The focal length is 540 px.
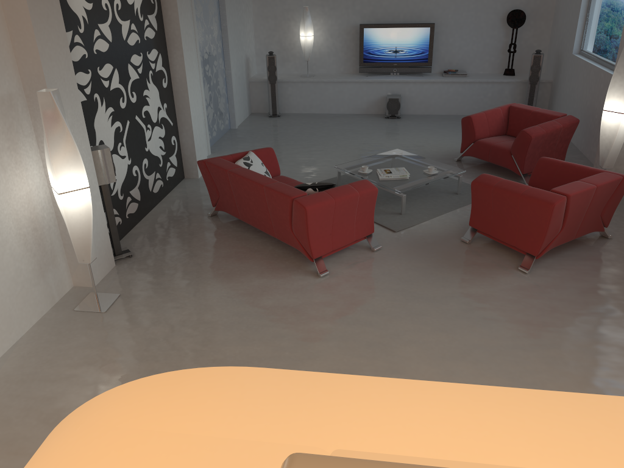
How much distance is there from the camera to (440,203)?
20.7ft

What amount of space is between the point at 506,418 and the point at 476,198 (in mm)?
4476

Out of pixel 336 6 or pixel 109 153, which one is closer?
pixel 109 153

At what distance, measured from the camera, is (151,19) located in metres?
6.14

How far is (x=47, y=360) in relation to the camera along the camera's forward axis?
392cm

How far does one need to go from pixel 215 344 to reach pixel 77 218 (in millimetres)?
1439

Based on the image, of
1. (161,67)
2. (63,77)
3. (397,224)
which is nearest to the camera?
(63,77)

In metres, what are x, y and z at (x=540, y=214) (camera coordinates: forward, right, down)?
(4.64, 1.96, -0.16)

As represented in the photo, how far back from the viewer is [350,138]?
886cm

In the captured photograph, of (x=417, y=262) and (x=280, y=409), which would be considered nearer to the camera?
(x=280, y=409)

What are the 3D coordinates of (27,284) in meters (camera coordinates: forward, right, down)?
(4.23, -2.23, 0.40)

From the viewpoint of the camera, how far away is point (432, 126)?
369 inches

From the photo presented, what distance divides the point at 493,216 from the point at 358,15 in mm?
6389

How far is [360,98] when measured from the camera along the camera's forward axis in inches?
401

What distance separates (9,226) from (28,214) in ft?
0.74

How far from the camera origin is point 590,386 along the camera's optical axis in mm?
3534

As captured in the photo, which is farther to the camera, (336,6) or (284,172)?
(336,6)

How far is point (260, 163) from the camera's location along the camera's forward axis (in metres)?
5.90

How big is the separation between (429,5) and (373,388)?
10054 mm

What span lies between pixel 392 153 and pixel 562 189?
9.11 feet

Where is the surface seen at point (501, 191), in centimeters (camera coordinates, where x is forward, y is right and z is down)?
(493, 172, -39)

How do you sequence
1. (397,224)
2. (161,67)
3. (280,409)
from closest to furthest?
(280,409) < (397,224) < (161,67)

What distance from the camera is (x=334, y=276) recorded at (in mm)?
4875
